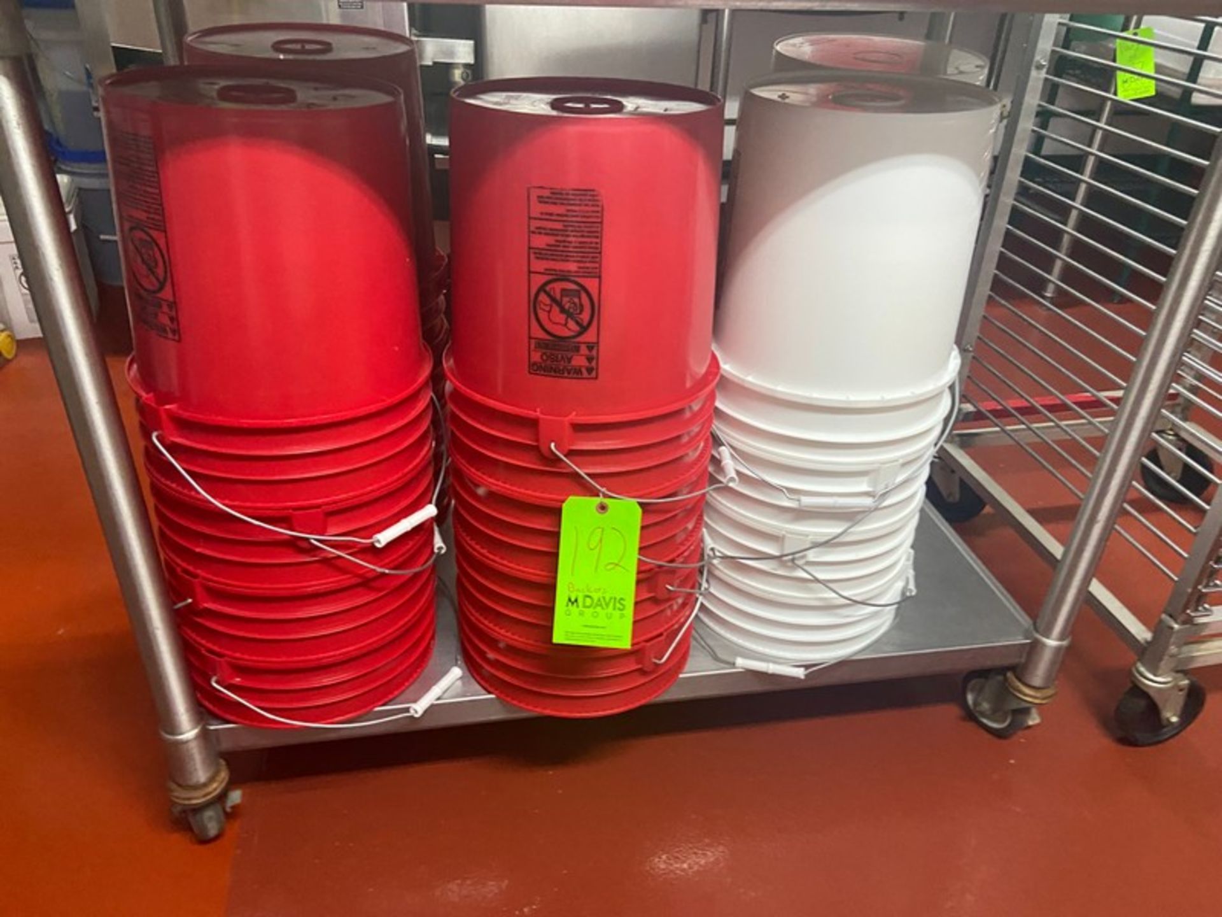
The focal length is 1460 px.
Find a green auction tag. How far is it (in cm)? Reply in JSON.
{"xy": [596, 572], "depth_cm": 143.0}
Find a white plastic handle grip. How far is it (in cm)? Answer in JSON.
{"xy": [836, 503], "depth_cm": 151.4}
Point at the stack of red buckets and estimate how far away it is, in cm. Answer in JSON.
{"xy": [279, 384], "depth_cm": 132.4}
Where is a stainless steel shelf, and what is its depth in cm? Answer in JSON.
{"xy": [912, 647], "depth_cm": 165.9}
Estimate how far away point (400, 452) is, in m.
1.420
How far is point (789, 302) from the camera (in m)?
1.435
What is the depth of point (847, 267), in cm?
139.7
